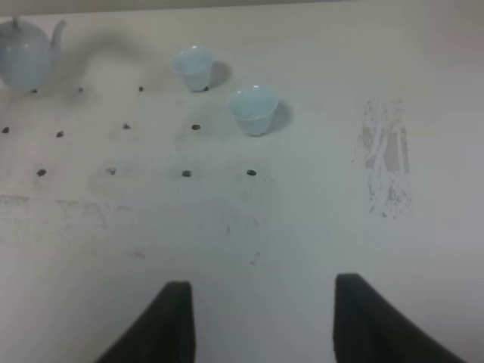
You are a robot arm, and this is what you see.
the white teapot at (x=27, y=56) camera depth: 57.6 cm
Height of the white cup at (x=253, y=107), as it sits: 4.1 cm
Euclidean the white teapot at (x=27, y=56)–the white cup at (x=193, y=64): 20.5 cm
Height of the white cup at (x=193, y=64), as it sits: 4.3 cm
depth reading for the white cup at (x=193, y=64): 58.3 cm
